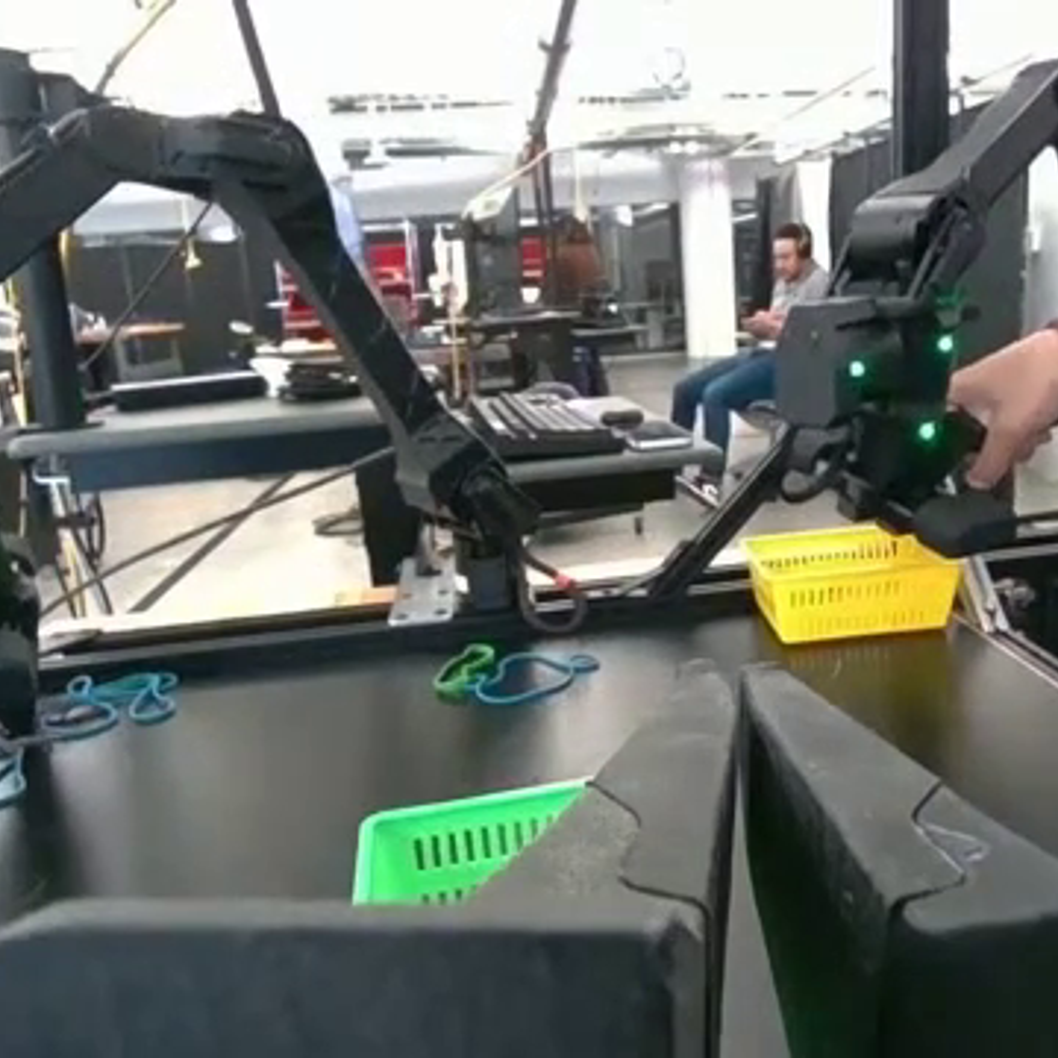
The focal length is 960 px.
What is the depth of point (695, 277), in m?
4.23
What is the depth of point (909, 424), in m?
0.49
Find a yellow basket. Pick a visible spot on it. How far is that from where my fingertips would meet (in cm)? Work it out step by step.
Where the fingertips would meet: pixel (737, 705), depth ≈ 11.0 cm
Yellow basket: pixel (853, 583), depth ≈ 70.3 cm
Ahead = object depth - fingertip depth = 70.3 - 11.0 = 59.3 cm
Right of the fingertips ≈ 14.1 cm
Down from the fingertips ≈ 1.4 cm
Distance = √(ahead² + right² + down²) = √(59.3² + 14.1² + 1.4²) = 61.0 cm
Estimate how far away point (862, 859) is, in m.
0.06
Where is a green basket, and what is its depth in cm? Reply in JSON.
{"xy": [436, 847], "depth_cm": 40.4}
